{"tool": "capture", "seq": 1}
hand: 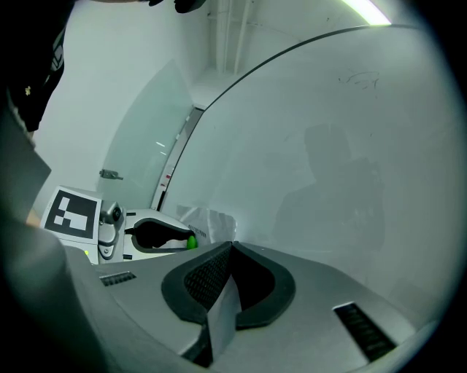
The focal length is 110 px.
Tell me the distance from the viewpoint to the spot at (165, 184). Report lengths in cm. Approx. 159.8 cm.
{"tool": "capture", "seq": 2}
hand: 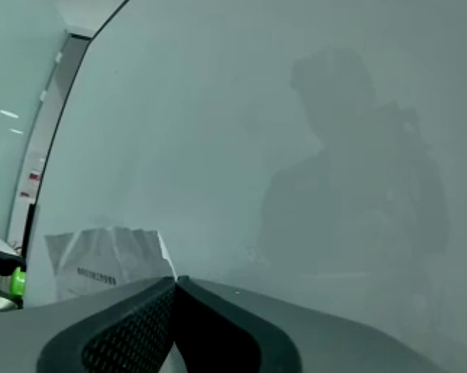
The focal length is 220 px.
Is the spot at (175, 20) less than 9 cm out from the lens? No.
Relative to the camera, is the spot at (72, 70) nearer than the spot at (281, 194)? No.
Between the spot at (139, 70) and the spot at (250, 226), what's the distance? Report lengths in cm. Approx. 23.2 cm.
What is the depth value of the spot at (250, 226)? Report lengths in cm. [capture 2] Approx. 11.0 cm.
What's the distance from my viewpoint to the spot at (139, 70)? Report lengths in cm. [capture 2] Approx. 22.5 cm.
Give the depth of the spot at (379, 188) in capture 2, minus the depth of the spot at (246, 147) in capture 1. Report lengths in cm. -6.7 cm.
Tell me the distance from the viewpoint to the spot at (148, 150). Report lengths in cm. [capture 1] Approx. 104.6 cm.
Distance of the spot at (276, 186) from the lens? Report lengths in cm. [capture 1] Approx. 9.3 cm.
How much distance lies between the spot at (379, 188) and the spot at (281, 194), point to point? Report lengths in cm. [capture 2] Approx. 4.2 cm.
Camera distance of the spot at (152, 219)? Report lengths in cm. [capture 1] Approx. 14.4 cm.
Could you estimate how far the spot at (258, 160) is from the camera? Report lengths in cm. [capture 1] Approx. 12.3 cm.
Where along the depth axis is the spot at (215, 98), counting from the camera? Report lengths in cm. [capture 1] Approx. 149.8 cm.
